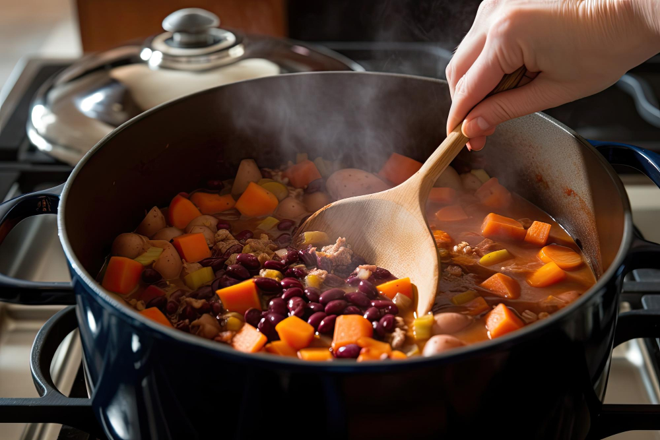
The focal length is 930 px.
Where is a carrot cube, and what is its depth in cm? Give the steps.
Location: (240, 297)
Endpoints: (220, 297), (258, 296)
Apparent span = √((258 - 220)² + (297 - 296)²) = 38 px
Real span ≈ 2.1 cm
Distance from the camera = focal length · real span / apparent span = 930 · 2.1 / 38 = 51.4 cm
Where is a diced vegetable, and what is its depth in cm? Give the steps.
Location: (561, 256)
Endpoints: (539, 251), (581, 262)
Apparent span = √((581 - 539)² + (262 - 251)²) = 43 px
Real span ≈ 2.6 cm
Distance from the camera = focal length · real span / apparent span = 930 · 2.6 / 43 = 56.2 cm
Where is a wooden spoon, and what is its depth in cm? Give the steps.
Location: (397, 219)
Endpoints: (365, 258), (524, 68)
Apparent span = √((524 - 365)² + (258 - 68)²) = 248 px
Real span ≈ 14.3 cm
Distance from the camera = focal length · real span / apparent span = 930 · 14.3 / 248 = 53.6 cm
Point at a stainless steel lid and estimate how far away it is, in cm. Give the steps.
Location: (159, 79)
Endpoints: (30, 116), (346, 58)
Apparent span = √((346 - 30)² + (116 - 58)²) = 321 px
Real span ≈ 23.5 cm
Distance from the camera = focal length · real span / apparent span = 930 · 23.5 / 321 = 68.1 cm
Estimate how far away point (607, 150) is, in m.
0.508
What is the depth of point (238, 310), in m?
0.517
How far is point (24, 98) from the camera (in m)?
0.756
